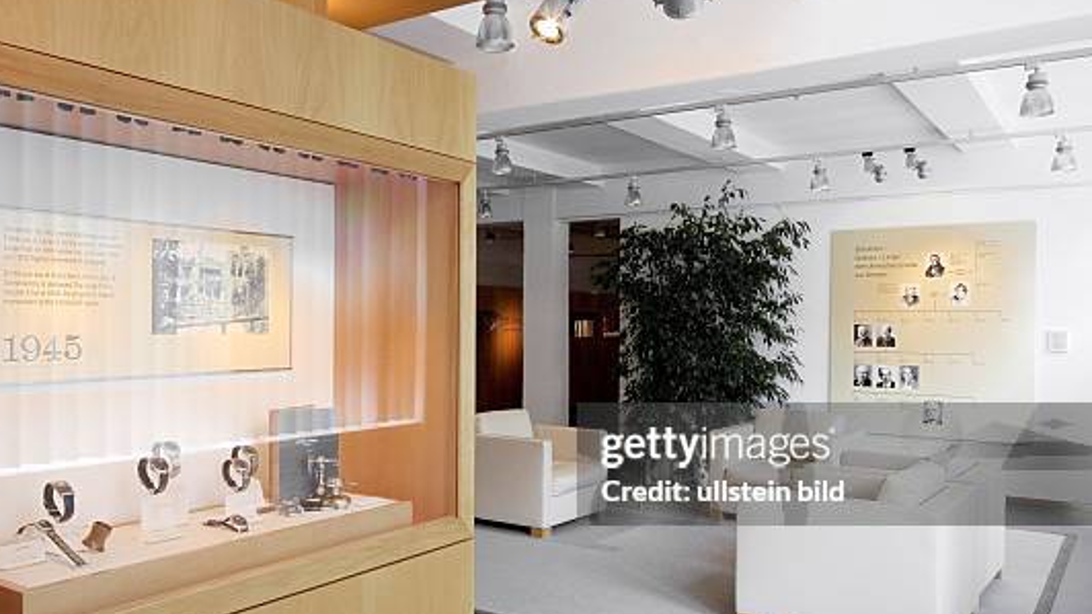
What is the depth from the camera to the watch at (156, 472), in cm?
151.9
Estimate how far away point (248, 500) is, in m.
1.645
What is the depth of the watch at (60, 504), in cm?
138.1
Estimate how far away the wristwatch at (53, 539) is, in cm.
136.7
